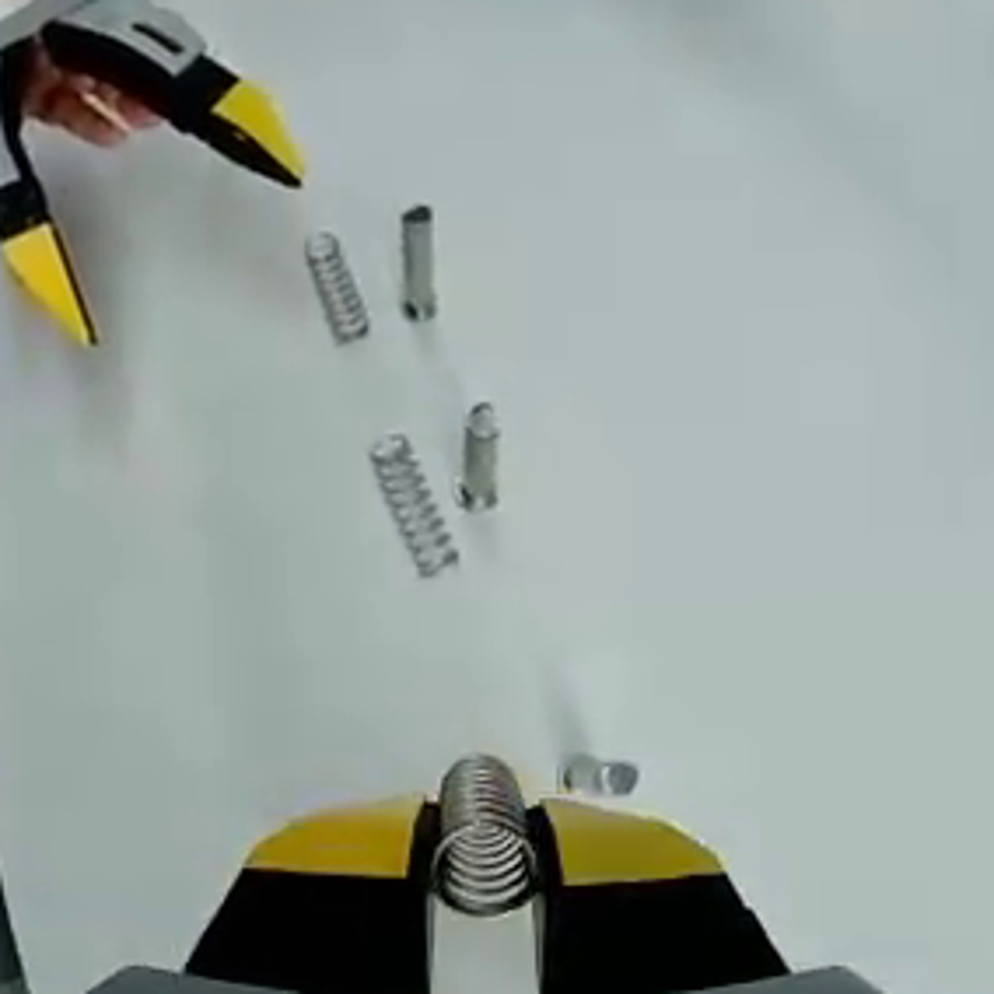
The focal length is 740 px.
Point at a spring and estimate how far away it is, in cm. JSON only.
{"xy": [404, 488], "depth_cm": 28.1}
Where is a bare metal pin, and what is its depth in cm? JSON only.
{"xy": [418, 271], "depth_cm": 28.4}
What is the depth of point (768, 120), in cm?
39.6
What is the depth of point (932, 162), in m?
0.404
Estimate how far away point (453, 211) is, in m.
0.345
